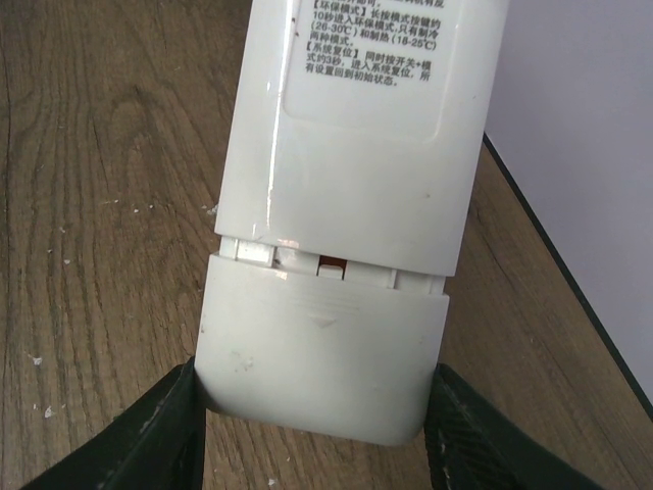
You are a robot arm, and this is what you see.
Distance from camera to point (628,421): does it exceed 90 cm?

nope

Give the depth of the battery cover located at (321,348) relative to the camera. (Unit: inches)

3.3

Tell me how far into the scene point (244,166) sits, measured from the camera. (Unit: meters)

0.081

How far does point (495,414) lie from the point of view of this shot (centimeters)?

7.1

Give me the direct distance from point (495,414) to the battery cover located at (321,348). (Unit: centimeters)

3.5

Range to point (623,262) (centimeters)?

44.3

